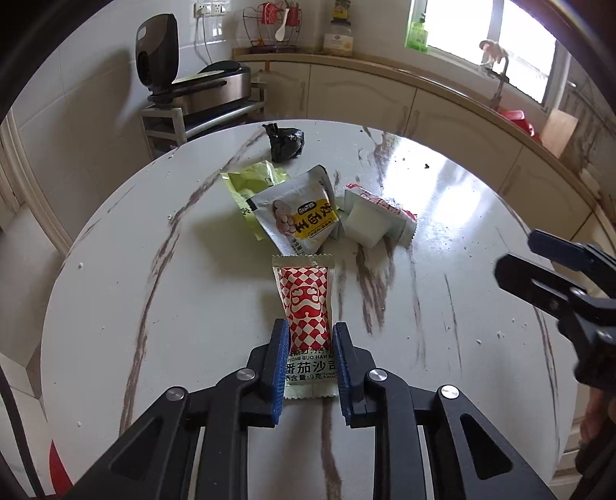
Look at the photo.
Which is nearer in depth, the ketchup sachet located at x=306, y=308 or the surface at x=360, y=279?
ketchup sachet located at x=306, y=308
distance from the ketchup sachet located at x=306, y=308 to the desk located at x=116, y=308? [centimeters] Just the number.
13.8
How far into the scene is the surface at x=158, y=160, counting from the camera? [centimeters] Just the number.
25.6
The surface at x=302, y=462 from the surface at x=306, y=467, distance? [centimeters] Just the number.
0.4
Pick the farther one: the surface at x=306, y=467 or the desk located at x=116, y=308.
desk located at x=116, y=308
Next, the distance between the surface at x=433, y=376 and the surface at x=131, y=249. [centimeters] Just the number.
24.4
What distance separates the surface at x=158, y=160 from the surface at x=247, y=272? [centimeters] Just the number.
23.8
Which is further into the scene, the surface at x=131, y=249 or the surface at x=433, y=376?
surface at x=131, y=249
